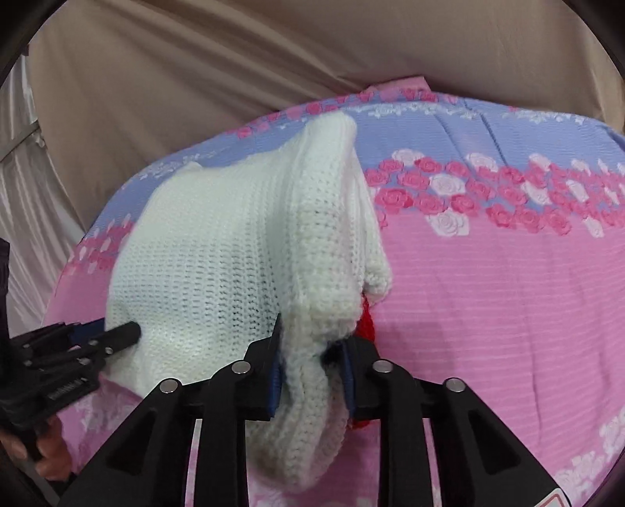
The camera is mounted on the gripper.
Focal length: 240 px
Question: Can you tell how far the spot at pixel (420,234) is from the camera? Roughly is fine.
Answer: Roughly 170mm.

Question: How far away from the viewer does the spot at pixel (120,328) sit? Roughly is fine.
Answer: 124mm from the camera.

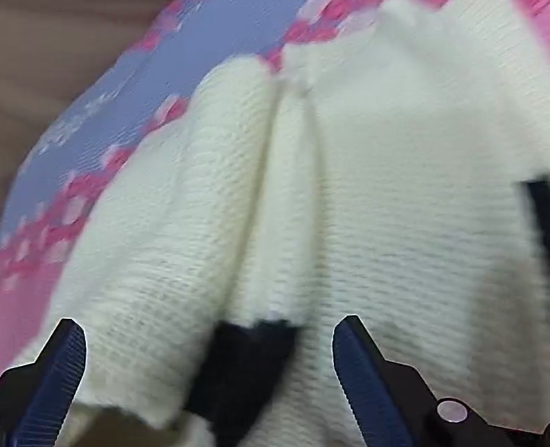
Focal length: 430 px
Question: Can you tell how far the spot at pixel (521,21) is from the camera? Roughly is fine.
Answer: Roughly 173mm.

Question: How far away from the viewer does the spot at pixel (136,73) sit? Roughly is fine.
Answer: 505mm from the camera.

